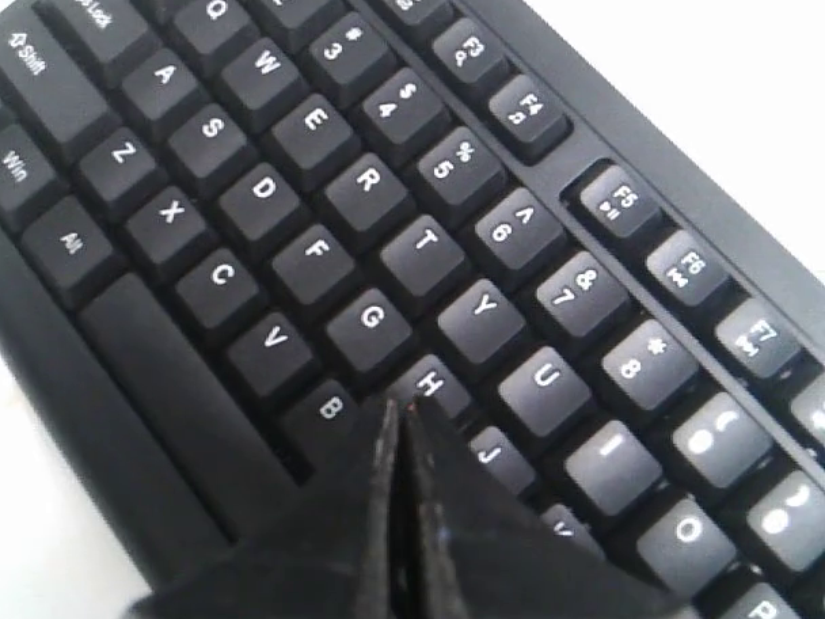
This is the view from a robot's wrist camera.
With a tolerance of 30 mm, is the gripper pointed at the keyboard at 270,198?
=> no
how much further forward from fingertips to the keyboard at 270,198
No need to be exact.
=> Approx. 5 cm.
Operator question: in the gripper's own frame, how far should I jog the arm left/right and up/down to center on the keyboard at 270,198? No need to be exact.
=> Left by 3 cm / up by 4 cm.
